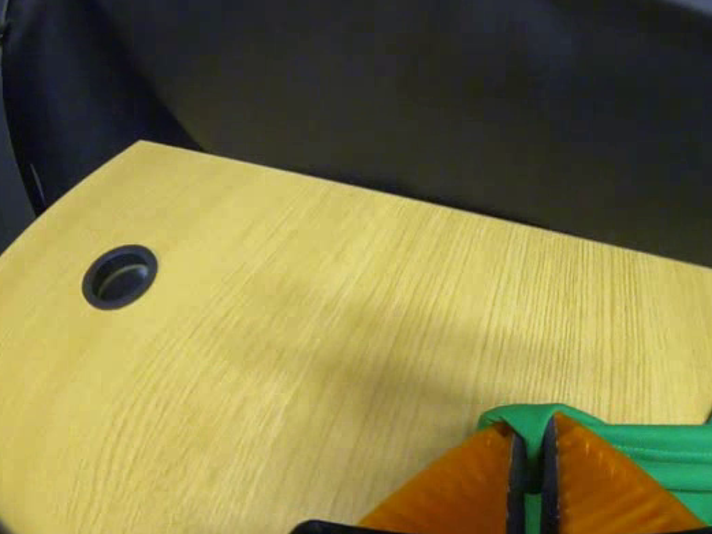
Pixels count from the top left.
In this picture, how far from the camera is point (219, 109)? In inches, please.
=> 12.1 in from the camera.
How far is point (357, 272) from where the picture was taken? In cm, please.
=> It's about 24.2 cm away.
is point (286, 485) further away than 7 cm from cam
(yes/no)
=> Yes
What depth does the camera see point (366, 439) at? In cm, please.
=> 16.6 cm, roughly.
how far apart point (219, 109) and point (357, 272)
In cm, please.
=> Approximately 18.7 cm.
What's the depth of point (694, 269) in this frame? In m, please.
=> I'd estimate 0.223 m.
